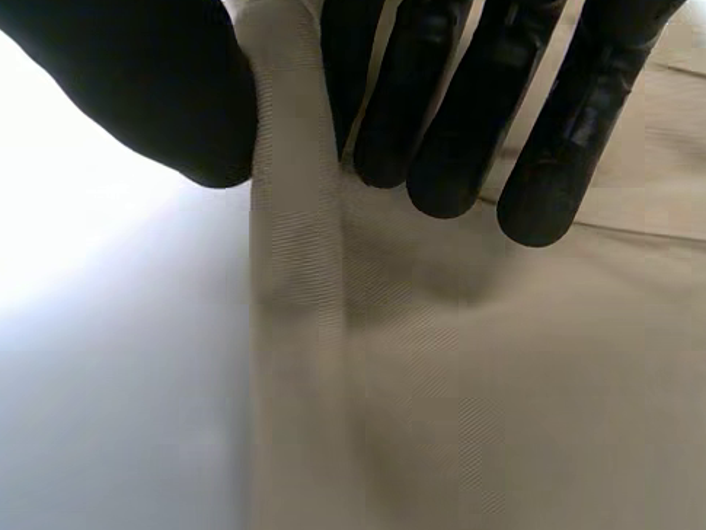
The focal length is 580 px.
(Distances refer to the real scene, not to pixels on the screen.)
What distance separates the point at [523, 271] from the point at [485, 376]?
3.6 centimetres

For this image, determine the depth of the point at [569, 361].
18.2 centimetres

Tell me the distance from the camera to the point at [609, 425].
18.0 centimetres

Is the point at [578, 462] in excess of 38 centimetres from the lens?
nope

